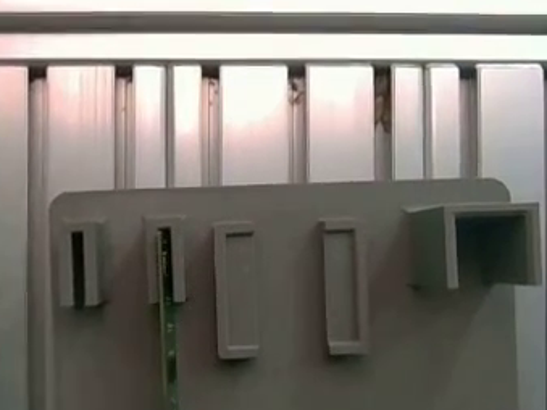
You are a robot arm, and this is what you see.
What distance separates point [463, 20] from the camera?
Depth: 31.6 centimetres.
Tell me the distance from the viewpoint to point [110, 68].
29.2 centimetres or so.
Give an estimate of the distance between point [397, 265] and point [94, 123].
roughly 15.1 centimetres
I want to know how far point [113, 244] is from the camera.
I'd say 27.5 centimetres.
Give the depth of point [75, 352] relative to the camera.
Depth: 27.1 centimetres.
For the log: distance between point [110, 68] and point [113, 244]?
Just about 8.2 centimetres.
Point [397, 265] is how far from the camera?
The camera is 29.3 centimetres from point [397, 265].
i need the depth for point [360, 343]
Point [360, 343] sits about 27.6 centimetres away.
